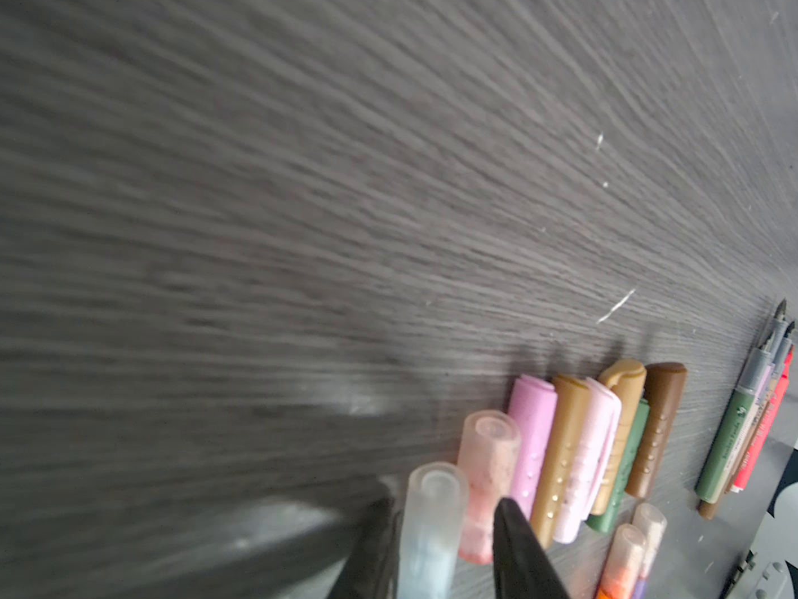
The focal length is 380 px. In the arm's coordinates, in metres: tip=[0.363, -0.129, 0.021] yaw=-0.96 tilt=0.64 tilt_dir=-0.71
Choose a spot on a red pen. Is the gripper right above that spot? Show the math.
Red pen: at (785, 379)
Going straight down, the gripper lands at: (440, 525)
Offset right in the picture ~ 0.342 m
Offset up in the picture ~ -0.071 m, after correcting for the viewing angle (in raw pixels, the point is above the landing spot)
Picture right, in the arm's axes = (cos(yaw), sin(yaw)) = (cos(-0.96), sin(-0.96)) = (0.574, -0.819)
Picture up, in the arm's axes = (-sin(yaw), cos(yaw)) = (0.819, 0.574)
Move = offset right * picture right + offset up * picture up = 0.342 * (0.574, -0.819) + (-0.071) * (0.819, 0.574) = (0.138, -0.321) m
New position = tip + move = (0.363, -0.129) + (0.138, -0.321) = (0.501, -0.450) m
Length of the move = sqrt(0.138**2 + (-0.321)**2) = 0.349 m
Lined up (within 0.02 m)? 0.349 >= 0.02, so no
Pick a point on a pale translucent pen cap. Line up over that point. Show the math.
Pale translucent pen cap: at (435, 506)
Going straight down, the gripper lands at: (440, 525)
Offset right in the picture ~ -0.002 m
Offset up in the picture ~ 0.008 m
Picture right, in the arm's axes = (cos(yaw), sin(yaw)) = (cos(-0.96), sin(-0.96)) = (0.574, -0.819)
Picture up, in the arm's axes = (-sin(yaw), cos(yaw)) = (0.819, 0.574)
Move = offset right * picture right + offset up * picture up = -0.002 * (0.574, -0.819) + 0.008 * (0.819, 0.574) = (0.005, 0.006) m
New position = tip + move = (0.363, -0.129) + (0.005, 0.006) = (0.368, -0.123) m
Length of the move = sqrt(0.005**2 + 0.006**2) = 0.008 m
Lined up before moving (within 0.02 m)? 0.008 < 0.02, so yes
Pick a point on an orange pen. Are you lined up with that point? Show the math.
Orange pen: at (627, 549)
Going straight down, the gripper lands at: (440, 525)
Offset right in the picture ~ 0.128 m
Offset up in the picture ~ -0.100 m
Picture right, in the arm's axes = (cos(yaw), sin(yaw)) = (cos(-0.96), sin(-0.96)) = (0.574, -0.819)
Picture up, in the arm's axes = (-sin(yaw), cos(yaw)) = (0.819, 0.574)
Move = offset right * picture right + offset up * picture up = 0.128 * (0.574, -0.819) + (-0.100) * (0.819, 0.574) = (-0.008, -0.162) m
New position = tip + move = (0.363, -0.129) + (-0.008, -0.162) = (0.355, -0.291) m
Length of the move = sqrt((-0.008)**2 + (-0.162)**2) = 0.162 m
Lined up (within 0.02 m)? 0.162 >= 0.02, so no
